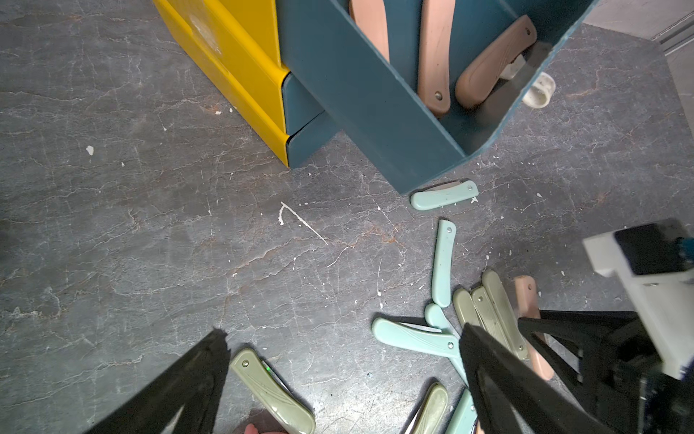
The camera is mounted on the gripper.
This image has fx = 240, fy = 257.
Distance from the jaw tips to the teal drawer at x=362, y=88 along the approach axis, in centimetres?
5.6 centimetres
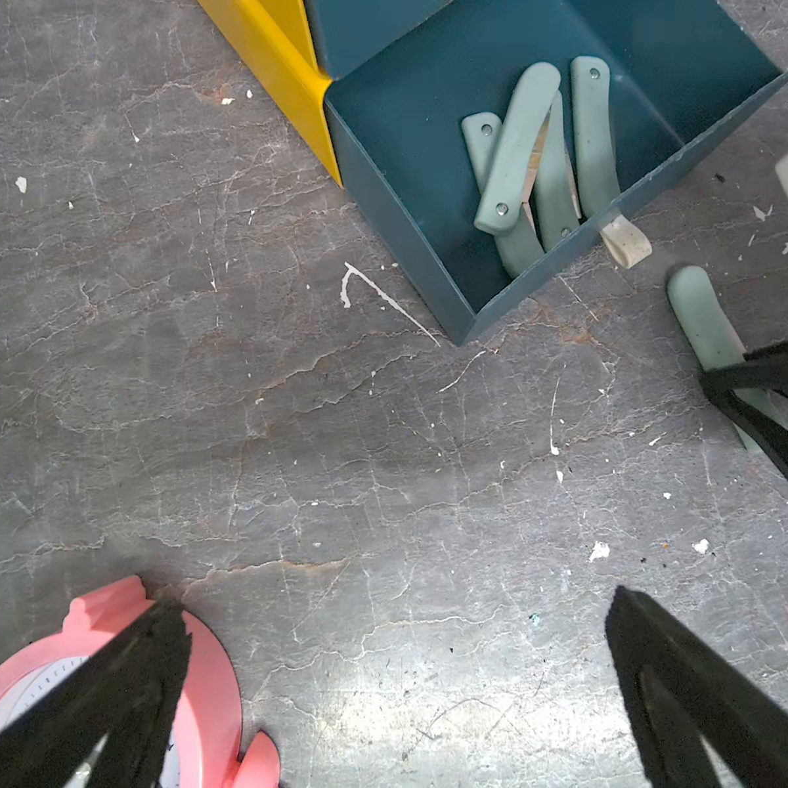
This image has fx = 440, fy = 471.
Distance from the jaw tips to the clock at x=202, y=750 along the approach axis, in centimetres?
3.1 centimetres
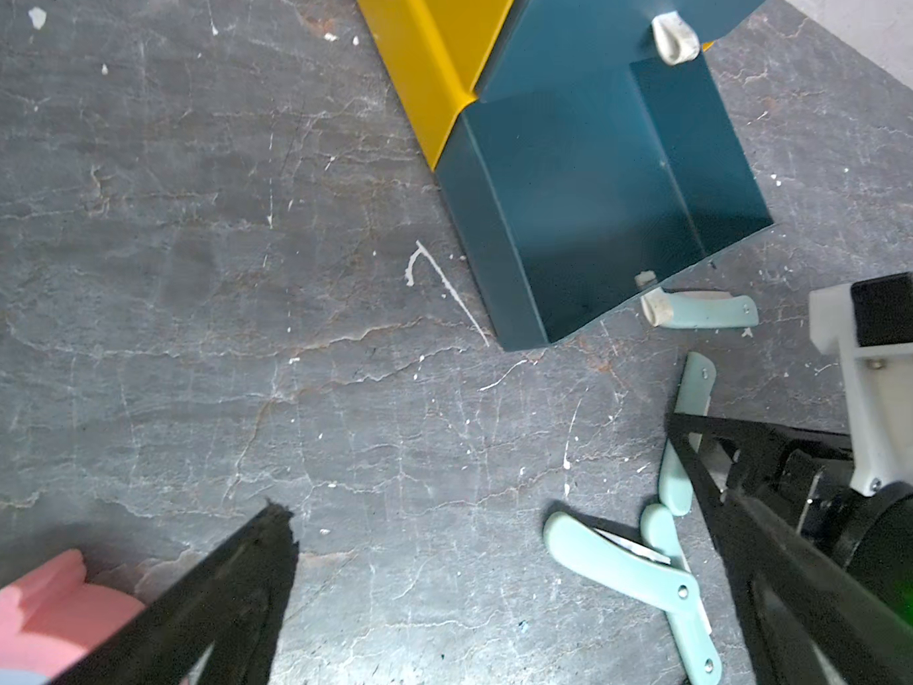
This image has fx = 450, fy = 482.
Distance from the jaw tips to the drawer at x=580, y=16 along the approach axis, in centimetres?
13.2 centimetres
